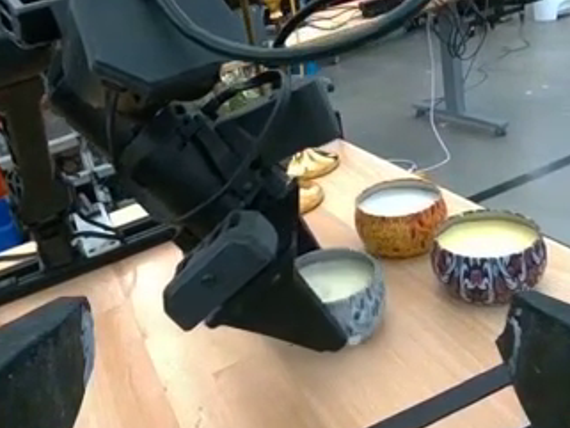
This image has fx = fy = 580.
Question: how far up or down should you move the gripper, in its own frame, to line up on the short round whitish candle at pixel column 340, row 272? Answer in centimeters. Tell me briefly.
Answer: Move the gripper 10.8 cm down.

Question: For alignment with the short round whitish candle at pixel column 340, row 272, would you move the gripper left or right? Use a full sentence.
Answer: Relative to the gripper, the short round whitish candle at pixel column 340, row 272 is on the right.

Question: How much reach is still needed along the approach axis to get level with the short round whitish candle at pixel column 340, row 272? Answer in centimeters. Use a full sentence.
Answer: Projected onto the approach axis, the distance from the fingertips to the short round whitish candle at pixel column 340, row 272 comes to 23.5 cm.

